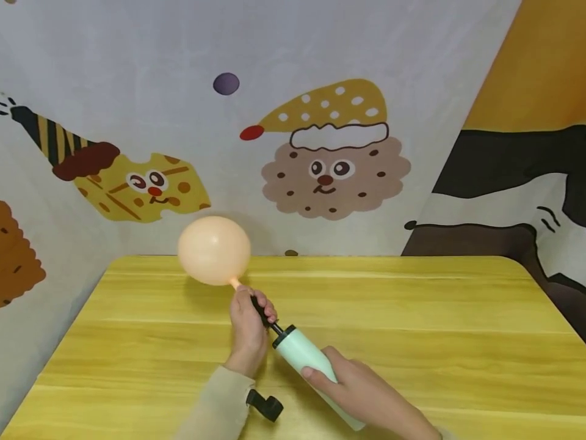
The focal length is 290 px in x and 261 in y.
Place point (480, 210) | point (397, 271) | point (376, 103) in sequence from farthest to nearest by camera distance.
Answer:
point (397, 271), point (480, 210), point (376, 103)

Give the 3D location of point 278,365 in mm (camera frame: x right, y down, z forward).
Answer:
(-28, 299, 529)

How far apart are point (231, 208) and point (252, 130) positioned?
20.1 cm

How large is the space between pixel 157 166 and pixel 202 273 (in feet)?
0.770

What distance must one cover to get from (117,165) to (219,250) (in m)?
0.260

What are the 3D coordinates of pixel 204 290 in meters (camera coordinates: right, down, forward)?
(-0.199, 0.173, 0.623)

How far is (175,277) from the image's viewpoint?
64.5 cm

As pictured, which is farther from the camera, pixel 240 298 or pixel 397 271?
pixel 397 271

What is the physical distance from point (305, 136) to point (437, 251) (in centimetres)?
47.4

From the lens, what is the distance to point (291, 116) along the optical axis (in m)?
0.445

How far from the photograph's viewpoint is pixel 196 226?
519 mm

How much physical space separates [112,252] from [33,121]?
361mm

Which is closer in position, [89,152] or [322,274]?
[89,152]

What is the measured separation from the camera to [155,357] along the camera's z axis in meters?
0.526

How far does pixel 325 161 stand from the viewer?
51.9 centimetres

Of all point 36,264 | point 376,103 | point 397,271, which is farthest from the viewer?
point 397,271

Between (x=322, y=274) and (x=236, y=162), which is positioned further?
(x=322, y=274)

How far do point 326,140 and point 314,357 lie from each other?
37.5cm

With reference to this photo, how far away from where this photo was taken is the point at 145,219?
2.046ft

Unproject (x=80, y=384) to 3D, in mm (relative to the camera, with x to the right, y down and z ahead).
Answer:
(-388, 332, 486)

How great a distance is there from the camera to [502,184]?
56.6cm

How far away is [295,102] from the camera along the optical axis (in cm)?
42.8

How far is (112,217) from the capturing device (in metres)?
0.604
